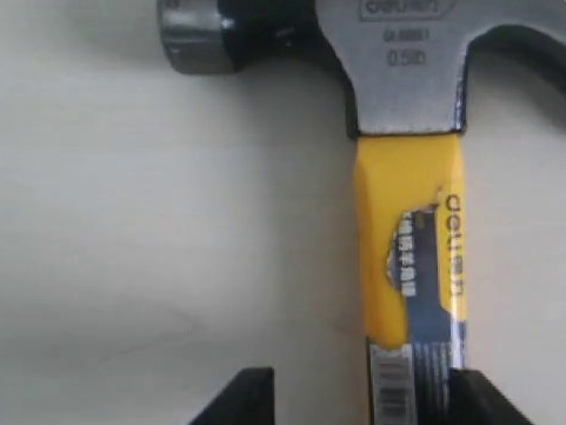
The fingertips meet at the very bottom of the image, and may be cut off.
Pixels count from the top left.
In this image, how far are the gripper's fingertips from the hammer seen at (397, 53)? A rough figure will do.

3 inches.

